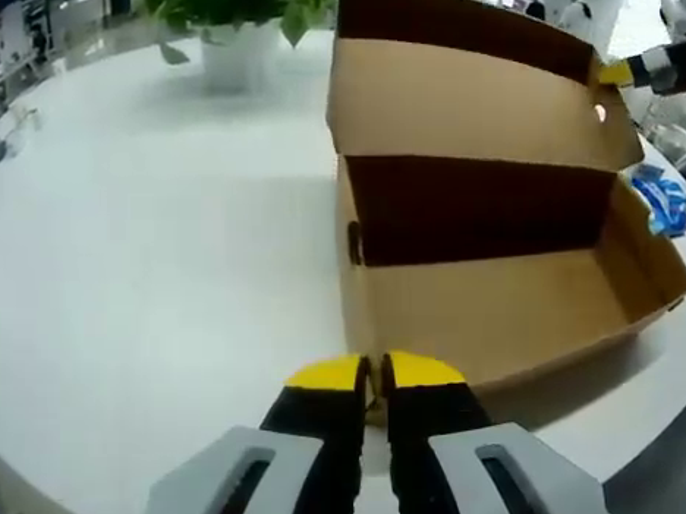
Operator: So how far is pixel (399, 321) from the shoe box at (513, 309)? Roughly is fine. If it isn't there, say skip.
Robot: approx. 97 millimetres
Operator: Where along the depth axis is the white tabletop at (132, 249), counting from the camera? Roughly is fine. If it isn't there, say skip.
Robot: approx. 247 millimetres
